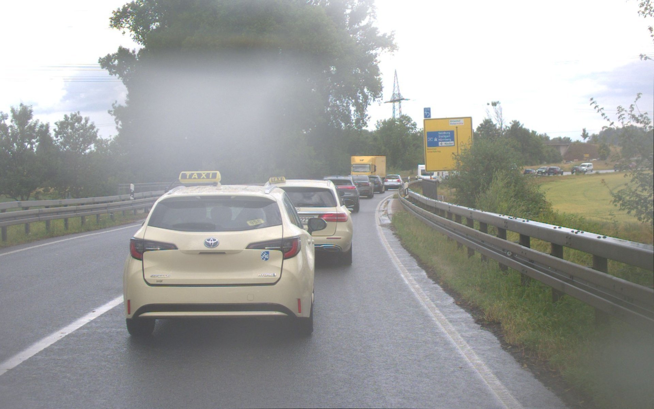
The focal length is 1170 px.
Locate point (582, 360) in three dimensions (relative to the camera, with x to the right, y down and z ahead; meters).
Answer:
(1.98, 1.21, 8.95)

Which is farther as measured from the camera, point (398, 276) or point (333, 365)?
point (398, 276)

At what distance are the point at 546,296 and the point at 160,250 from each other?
5.29 m

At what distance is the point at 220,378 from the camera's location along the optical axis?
904 cm

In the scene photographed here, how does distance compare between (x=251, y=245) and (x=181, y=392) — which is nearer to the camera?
(x=181, y=392)

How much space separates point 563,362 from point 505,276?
6.80m

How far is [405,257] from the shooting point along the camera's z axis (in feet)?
73.8

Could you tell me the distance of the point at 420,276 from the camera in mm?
18028

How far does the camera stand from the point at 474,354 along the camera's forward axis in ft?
33.6

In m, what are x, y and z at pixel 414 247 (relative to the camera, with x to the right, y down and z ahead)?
(1.95, 1.02, 25.51)

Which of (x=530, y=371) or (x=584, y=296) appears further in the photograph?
(x=584, y=296)

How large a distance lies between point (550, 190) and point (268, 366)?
30.1 m

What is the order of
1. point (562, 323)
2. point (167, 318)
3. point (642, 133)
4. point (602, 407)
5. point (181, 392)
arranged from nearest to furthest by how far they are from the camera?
1. point (602, 407)
2. point (181, 392)
3. point (167, 318)
4. point (562, 323)
5. point (642, 133)

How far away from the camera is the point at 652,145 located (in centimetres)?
1320

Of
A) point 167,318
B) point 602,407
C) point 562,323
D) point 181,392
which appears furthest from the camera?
point 562,323

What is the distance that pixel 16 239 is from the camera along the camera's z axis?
1078 inches

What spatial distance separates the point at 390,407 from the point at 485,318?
4.86 meters

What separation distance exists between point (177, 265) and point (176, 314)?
0.43 metres

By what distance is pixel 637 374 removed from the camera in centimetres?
839

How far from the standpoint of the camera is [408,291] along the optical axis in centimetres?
1579

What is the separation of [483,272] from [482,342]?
5.92 metres

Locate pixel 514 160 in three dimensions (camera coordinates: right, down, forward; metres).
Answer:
(6.24, -1.32, 38.48)

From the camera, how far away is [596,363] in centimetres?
891
